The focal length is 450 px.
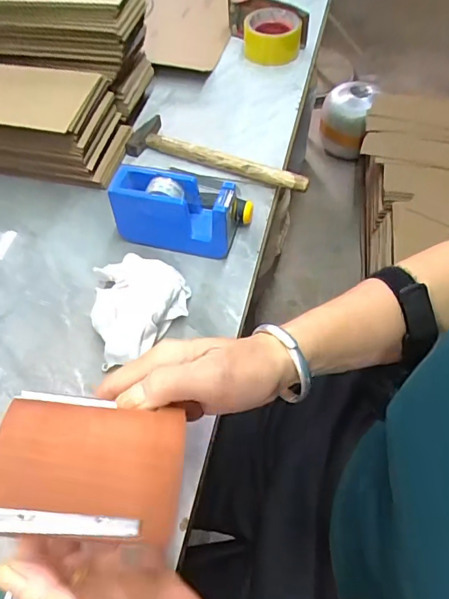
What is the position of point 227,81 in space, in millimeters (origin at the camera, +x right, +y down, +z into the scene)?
(4, -323, 664)

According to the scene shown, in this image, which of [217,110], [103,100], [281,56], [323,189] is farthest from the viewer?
[323,189]

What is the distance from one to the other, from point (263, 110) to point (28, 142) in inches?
12.51

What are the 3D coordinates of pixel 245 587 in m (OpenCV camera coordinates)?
(0.022, 0.298, 0.463)

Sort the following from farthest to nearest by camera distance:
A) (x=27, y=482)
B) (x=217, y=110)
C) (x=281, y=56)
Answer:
(x=281, y=56), (x=217, y=110), (x=27, y=482)

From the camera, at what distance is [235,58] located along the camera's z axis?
2.285 ft

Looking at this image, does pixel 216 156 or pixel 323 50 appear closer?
pixel 216 156

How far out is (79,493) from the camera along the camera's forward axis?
233 millimetres

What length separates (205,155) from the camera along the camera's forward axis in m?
0.576

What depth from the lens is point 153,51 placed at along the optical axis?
36.63 inches

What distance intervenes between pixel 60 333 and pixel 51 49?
349mm

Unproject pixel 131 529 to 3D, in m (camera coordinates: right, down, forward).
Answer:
(-0.051, 0.126, 0.246)

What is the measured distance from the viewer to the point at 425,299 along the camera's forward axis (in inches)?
13.05

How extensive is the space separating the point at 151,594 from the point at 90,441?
11.6 cm

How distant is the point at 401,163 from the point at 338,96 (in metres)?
0.385

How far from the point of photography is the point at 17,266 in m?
0.504

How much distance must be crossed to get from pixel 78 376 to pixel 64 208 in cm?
23.0

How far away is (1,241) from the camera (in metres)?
0.515

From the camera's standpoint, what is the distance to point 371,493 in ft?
1.125

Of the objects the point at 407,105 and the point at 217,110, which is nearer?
the point at 217,110

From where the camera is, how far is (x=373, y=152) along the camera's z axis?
1.205 metres

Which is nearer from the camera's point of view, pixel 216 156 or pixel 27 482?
pixel 27 482

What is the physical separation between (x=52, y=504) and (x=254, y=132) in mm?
558
